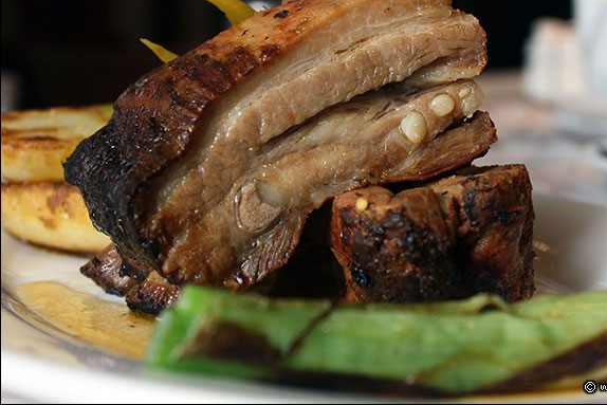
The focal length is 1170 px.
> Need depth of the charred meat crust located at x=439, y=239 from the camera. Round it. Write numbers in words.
Thirty-four centimetres
